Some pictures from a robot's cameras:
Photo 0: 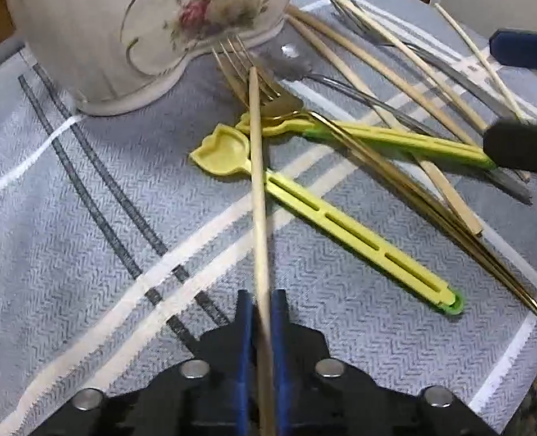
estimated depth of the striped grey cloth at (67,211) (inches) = 5.8
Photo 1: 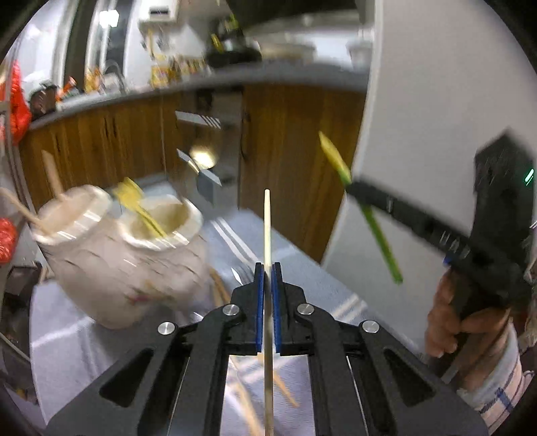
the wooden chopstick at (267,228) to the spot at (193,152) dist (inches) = 36.2
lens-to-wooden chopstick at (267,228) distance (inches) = 6.3
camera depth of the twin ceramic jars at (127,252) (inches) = 5.8
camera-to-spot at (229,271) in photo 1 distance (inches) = 10.2
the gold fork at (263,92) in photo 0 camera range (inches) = 6.8
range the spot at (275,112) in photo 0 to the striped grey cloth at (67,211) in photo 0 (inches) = 4.5
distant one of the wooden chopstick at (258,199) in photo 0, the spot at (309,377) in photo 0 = wooden chopstick at (258,199) in photo 0
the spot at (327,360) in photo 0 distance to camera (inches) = 3.2
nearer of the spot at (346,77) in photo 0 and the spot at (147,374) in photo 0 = spot at (147,374) in photo 0
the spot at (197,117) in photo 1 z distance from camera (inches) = 29.2
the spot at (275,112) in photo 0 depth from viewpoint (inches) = 6.6
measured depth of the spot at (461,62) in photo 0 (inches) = 8.2
